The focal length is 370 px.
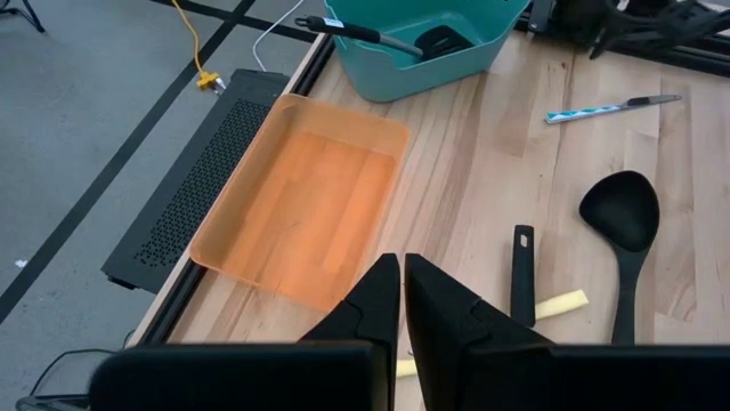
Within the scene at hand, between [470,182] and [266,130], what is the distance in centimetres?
28.9

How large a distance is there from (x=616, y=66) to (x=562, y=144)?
0.667 feet

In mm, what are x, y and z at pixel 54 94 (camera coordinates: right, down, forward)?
(-1482, -542, 1725)

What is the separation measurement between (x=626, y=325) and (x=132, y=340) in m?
0.56

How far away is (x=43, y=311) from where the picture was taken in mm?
1277

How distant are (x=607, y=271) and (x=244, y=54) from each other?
1.86 metres

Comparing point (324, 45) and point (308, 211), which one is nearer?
point (308, 211)

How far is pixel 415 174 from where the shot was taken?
1.713 ft

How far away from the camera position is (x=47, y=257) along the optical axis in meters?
1.36

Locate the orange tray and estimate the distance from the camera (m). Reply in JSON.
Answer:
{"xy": [302, 199], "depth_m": 0.505}

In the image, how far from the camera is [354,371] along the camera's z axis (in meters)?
0.04

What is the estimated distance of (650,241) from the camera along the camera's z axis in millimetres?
438

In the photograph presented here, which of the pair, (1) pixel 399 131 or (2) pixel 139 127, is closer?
(1) pixel 399 131

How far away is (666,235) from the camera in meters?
0.48

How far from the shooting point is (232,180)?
0.46m

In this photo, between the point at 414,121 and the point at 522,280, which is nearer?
the point at 522,280

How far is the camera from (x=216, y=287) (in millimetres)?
452

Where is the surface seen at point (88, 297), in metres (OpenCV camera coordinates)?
(-0.991, 0.313, 1.295)
